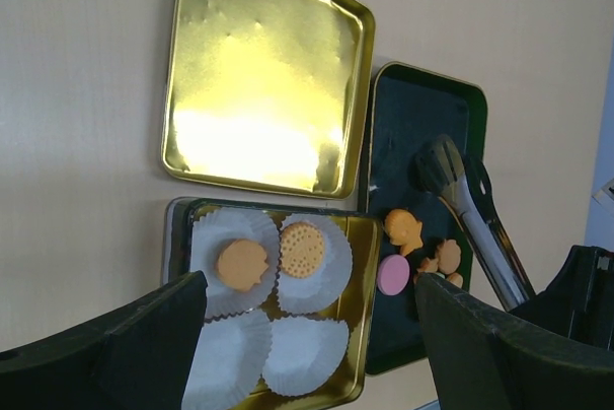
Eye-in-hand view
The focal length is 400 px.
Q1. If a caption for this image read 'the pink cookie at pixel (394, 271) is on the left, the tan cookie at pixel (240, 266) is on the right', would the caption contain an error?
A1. Yes

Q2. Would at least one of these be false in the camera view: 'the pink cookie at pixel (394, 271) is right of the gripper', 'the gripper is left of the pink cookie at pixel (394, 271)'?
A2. No

